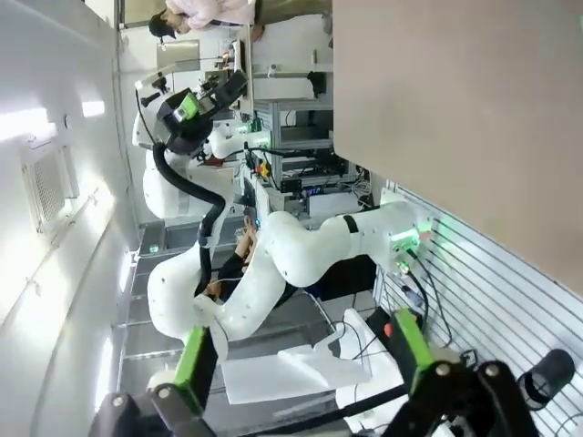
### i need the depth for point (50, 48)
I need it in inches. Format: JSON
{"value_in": 85.8}

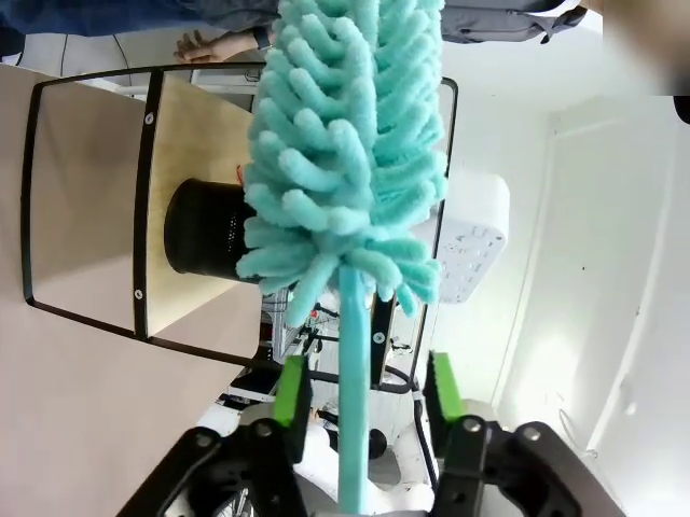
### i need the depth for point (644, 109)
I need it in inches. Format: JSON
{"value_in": 70.4}

